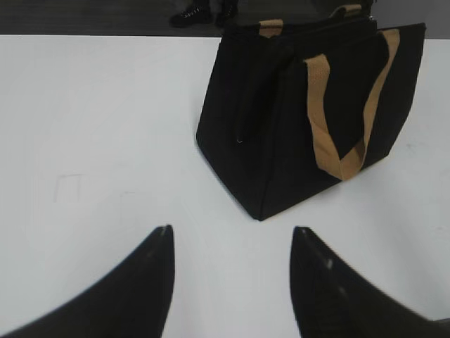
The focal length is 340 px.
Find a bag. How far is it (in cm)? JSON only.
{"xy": [308, 101], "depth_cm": 30.9}
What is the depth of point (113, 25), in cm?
171.6
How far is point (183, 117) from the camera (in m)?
0.496
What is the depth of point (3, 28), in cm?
164.5
